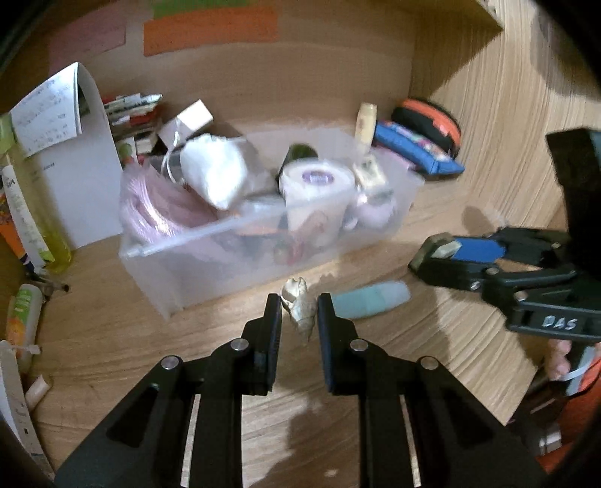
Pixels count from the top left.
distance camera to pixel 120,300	16 centimetres
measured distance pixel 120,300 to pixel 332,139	32 centimetres
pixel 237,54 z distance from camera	26 centimetres
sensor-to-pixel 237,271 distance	17 centimetres
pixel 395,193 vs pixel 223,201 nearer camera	pixel 223,201
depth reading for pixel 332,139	30 centimetres
